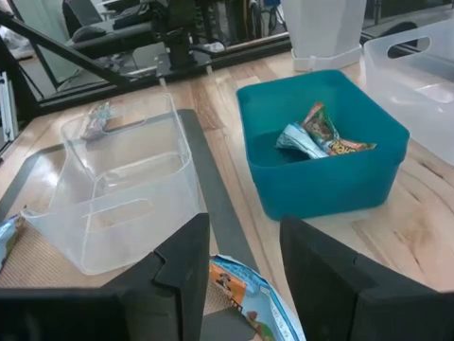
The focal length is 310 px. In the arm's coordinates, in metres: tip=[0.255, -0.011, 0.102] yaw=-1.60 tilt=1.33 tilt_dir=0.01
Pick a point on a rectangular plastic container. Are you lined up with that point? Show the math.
Rectangular plastic container: pixel (445, 88)
Where the gripper would land if lowered vertically: below the image
Offset right in the image ≈ 0.271 m
Offset up in the image ≈ 0.307 m
Image right, in the arm's axes = (cos(yaw), sin(yaw)) = (cos(-1.60), sin(-1.60)) = (-0.029, -1.000)
Image up, in the arm's axes = (-sin(yaw), cos(yaw)) = (1.000, -0.029)
Move = offset right × image right + offset up × image up = 0.271 × (-0.029, -1.000) + 0.307 × (1.000, -0.029) = (0.299, -0.280) m
Goal = tip + move = (0.255, -0.011) + (0.299, -0.280) = (0.554, -0.291) m
Length of the move = √(0.299² + (-0.280)²) = 0.410 m
Lined up (within 0.02 m)? 0.410 ≥ 0.02, so no
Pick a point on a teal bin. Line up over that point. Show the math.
Teal bin: pixel (306, 188)
Where the gripper would land if lowered vertically: below the image
Offset right in the image ≈ 0.049 m
Offset up in the image ≈ 0.120 m
Image right, in the arm's axes = (cos(yaw), sin(yaw)) = (cos(-1.60), sin(-1.60)) = (-0.029, -1.000)
Image up, in the arm's axes = (-sin(yaw), cos(yaw)) = (1.000, -0.029)
Move = offset right × image right + offset up × image up = 0.049 × (-0.029, -1.000) + 0.120 × (1.000, -0.029) = (0.119, -0.052) m
Goal = tip + move = (0.255, -0.011) + (0.119, -0.052) = (0.374, -0.063) m
Length of the move = √(0.119² + (-0.052)²) = 0.130 m
Lined up already (within 0.02 m)? 0.130 ≥ 0.02, so no
